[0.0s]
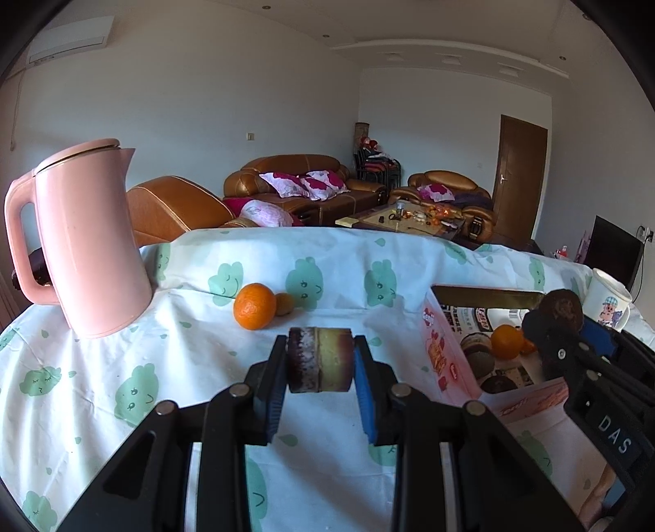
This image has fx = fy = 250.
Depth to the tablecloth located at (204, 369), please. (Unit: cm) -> 19.2
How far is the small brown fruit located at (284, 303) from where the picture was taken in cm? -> 26.8
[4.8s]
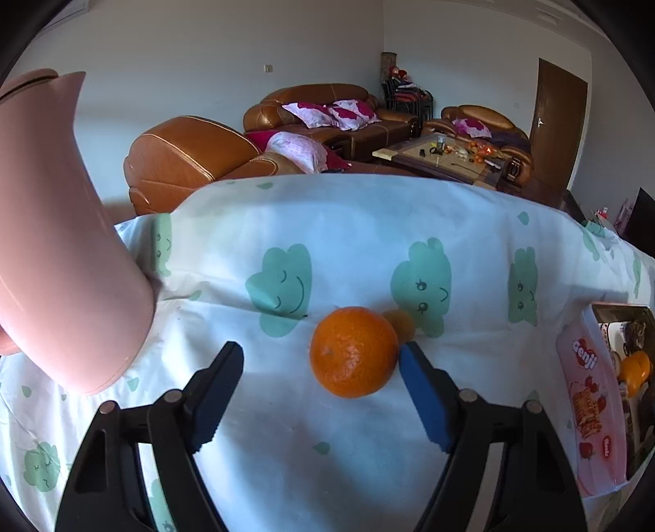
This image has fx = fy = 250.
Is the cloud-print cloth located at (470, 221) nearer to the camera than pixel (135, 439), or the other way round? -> pixel (135, 439)
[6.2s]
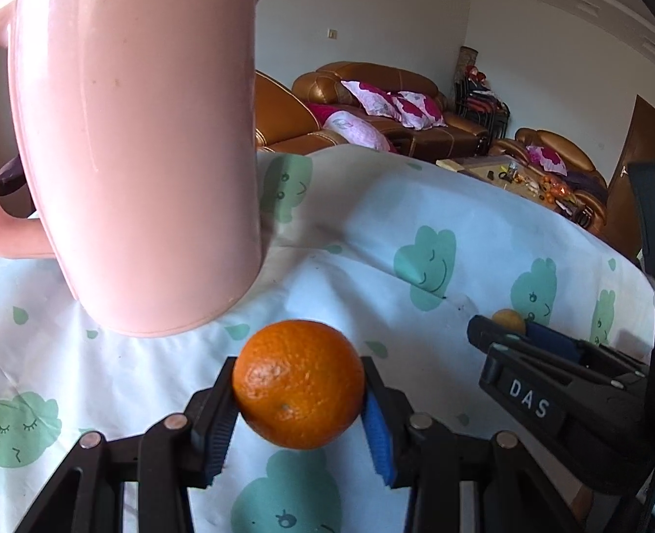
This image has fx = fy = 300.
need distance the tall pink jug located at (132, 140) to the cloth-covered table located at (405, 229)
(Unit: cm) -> 16.9
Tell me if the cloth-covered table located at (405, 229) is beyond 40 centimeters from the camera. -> Nope.
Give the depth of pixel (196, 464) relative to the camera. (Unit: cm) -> 5.8
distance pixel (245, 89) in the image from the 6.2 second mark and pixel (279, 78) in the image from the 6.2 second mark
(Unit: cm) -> 242.7
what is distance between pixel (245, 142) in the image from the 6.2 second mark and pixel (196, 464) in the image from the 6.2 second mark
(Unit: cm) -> 14.1
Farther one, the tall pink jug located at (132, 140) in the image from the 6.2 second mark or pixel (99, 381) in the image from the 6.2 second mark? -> pixel (99, 381) in the image from the 6.2 second mark
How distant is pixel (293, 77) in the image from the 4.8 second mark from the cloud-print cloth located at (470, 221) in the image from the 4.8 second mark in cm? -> 294.9
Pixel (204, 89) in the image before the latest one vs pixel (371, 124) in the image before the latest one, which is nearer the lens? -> pixel (204, 89) in the image before the latest one
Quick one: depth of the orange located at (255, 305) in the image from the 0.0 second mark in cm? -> 23.2
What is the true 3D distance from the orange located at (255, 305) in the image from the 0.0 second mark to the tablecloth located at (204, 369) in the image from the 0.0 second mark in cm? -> 7.6
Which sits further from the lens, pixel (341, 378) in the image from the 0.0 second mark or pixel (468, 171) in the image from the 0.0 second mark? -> pixel (468, 171) in the image from the 0.0 second mark
